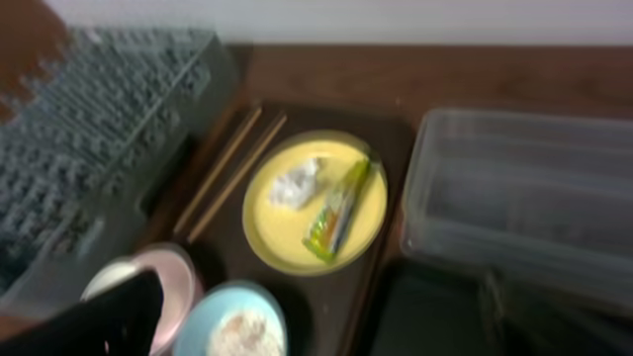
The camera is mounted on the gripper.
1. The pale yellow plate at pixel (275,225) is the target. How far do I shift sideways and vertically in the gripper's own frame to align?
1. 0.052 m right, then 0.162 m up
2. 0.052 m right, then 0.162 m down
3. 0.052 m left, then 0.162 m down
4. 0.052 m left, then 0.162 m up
3.
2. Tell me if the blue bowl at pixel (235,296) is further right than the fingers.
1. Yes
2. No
2.
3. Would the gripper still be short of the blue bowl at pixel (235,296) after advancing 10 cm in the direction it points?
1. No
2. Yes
2.
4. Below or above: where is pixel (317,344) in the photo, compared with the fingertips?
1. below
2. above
1.
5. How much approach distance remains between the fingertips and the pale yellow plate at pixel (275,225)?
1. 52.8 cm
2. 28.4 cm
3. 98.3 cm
2.
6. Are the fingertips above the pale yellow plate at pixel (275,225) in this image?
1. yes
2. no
2.
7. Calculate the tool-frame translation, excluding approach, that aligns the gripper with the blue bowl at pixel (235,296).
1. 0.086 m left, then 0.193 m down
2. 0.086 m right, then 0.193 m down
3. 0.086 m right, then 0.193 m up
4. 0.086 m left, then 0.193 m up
1.
